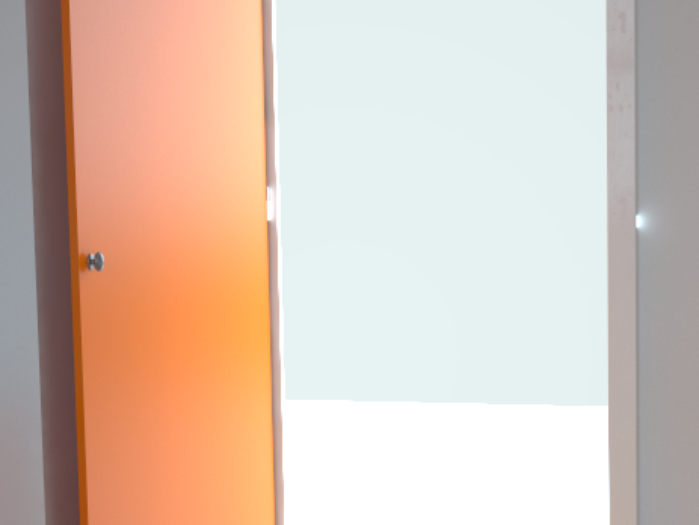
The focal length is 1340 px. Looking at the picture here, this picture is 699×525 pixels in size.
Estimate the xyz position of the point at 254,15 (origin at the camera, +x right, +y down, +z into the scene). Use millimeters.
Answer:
(-244, -628, 3441)

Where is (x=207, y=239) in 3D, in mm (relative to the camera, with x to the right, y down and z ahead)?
(-340, -55, 3192)

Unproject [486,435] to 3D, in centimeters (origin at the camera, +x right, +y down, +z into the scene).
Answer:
(147, 186, 1435)

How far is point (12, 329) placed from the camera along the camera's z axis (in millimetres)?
2755

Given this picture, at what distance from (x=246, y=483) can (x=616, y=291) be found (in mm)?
1033

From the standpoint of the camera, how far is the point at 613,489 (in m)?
3.28

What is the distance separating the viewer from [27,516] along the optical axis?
2.76m

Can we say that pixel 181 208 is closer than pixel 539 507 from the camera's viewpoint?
Yes

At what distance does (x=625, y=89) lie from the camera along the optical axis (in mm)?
3239

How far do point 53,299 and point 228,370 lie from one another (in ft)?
2.01

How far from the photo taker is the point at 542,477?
11913 mm

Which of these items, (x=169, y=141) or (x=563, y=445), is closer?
(x=169, y=141)

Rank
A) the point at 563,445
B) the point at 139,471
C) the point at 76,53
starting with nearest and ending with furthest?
the point at 76,53 → the point at 139,471 → the point at 563,445

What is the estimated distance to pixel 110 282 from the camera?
110 inches

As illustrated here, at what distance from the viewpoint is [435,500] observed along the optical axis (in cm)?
1100

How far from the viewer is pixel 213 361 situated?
3.21 meters

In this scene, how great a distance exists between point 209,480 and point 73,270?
2.43ft

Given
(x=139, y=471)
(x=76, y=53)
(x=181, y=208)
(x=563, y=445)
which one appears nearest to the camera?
(x=76, y=53)

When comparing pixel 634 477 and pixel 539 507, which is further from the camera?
pixel 539 507

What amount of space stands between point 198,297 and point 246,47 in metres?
0.68

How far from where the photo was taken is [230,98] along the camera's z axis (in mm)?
3311

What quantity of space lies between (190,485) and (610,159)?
1.27 meters

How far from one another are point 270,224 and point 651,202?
97 cm
